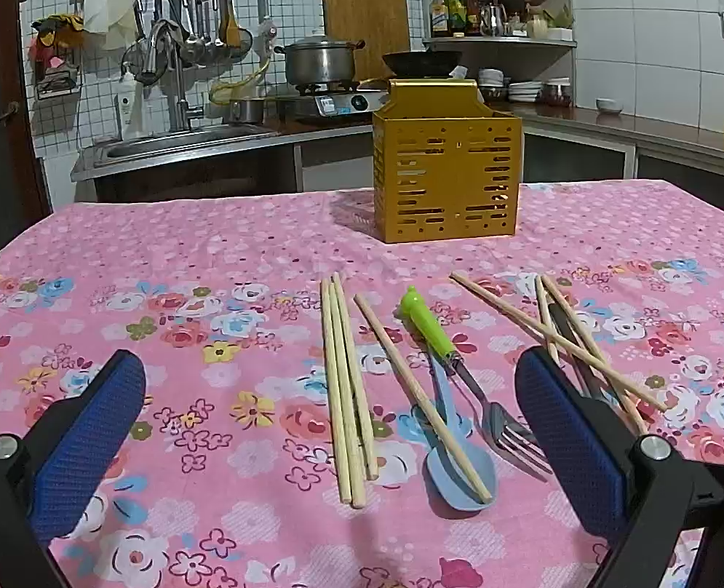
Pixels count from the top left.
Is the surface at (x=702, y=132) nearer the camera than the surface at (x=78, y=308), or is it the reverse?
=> The surface at (x=78, y=308).
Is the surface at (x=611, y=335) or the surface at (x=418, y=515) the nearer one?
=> The surface at (x=418, y=515).
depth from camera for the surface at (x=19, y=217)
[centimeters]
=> 132 centimetres.
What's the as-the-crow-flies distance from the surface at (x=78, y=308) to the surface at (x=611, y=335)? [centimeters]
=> 44 centimetres.
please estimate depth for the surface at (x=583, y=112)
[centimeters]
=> 164 centimetres.
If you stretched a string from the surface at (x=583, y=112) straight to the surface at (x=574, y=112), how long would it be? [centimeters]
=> 7 centimetres.
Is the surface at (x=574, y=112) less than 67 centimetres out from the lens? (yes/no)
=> No.
